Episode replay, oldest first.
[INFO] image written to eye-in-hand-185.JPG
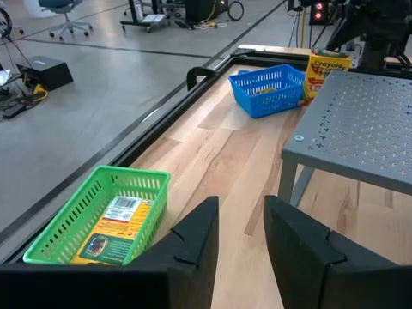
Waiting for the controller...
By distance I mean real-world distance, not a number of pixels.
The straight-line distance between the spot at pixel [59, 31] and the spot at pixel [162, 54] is 215cm.
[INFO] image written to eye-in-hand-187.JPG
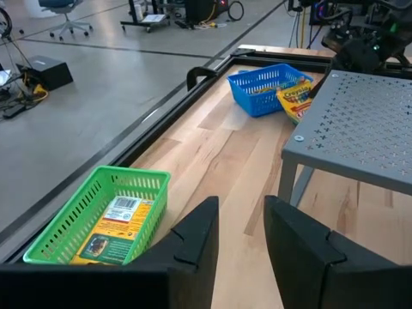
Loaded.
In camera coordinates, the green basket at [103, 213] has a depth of 38cm.
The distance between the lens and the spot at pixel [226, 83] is 71cm.
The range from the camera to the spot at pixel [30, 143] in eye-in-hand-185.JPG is 218cm.
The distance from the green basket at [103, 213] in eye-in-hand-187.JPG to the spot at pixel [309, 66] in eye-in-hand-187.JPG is 62cm.
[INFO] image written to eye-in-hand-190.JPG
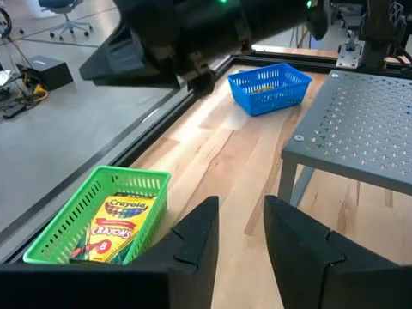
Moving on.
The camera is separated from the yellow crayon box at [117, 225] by 34cm.
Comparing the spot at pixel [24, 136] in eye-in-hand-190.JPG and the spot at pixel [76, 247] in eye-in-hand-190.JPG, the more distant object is the spot at pixel [24, 136] in eye-in-hand-190.JPG.
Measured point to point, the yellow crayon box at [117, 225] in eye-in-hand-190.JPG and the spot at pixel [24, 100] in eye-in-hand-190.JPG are 301cm apart.
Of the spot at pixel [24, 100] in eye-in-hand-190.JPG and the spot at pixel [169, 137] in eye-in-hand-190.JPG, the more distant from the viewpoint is the spot at pixel [24, 100] in eye-in-hand-190.JPG.
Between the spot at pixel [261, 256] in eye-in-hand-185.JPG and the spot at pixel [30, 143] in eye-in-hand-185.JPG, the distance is 234cm.
